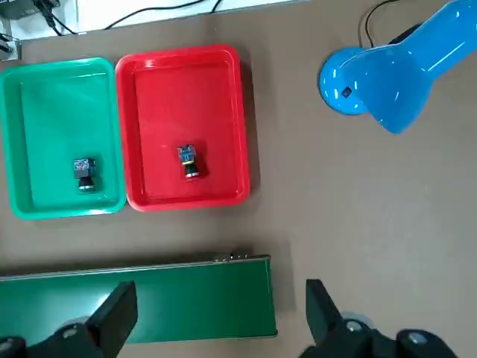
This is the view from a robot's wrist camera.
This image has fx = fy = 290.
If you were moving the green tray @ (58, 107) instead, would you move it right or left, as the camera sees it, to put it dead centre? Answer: Right
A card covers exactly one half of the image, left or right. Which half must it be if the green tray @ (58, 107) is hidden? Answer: Left
